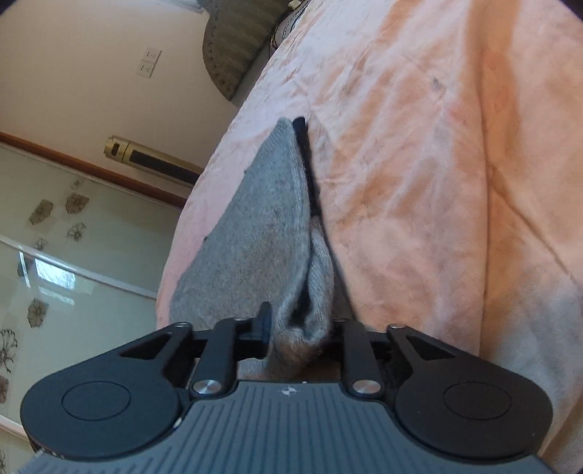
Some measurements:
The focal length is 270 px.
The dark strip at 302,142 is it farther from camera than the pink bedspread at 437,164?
Yes.
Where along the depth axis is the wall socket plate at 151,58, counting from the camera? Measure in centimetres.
Roughly 105.6 cm.
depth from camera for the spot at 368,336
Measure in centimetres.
Roughly 8.3 cm.
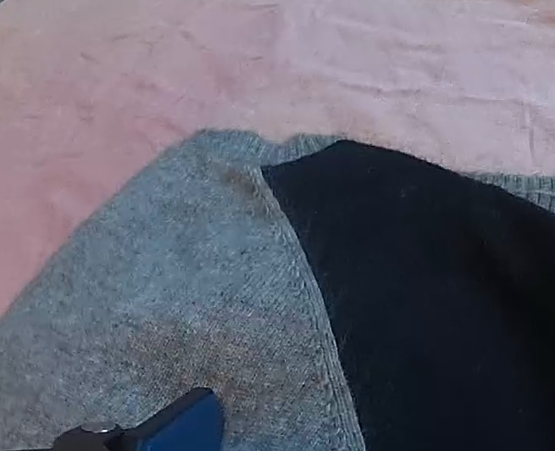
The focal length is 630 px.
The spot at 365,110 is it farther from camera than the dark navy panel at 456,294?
Yes.
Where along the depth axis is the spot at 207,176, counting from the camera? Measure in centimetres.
Roughly 22.9 cm.
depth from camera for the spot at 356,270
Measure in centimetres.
Roughly 16.6 cm.
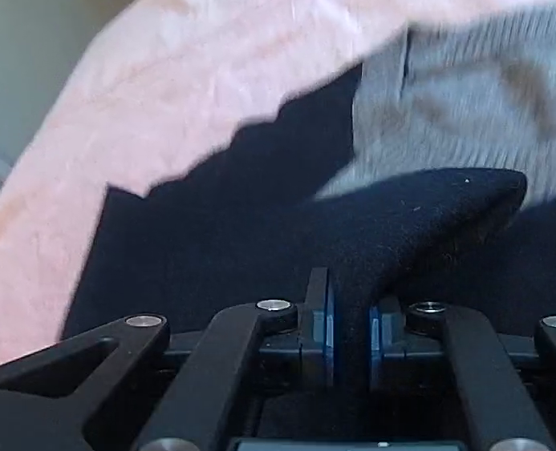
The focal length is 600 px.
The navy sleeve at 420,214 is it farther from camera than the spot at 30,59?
No.
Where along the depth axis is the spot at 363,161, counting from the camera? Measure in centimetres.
Roughly 26.1 cm.
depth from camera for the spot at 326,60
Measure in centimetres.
Roughly 32.7 cm.
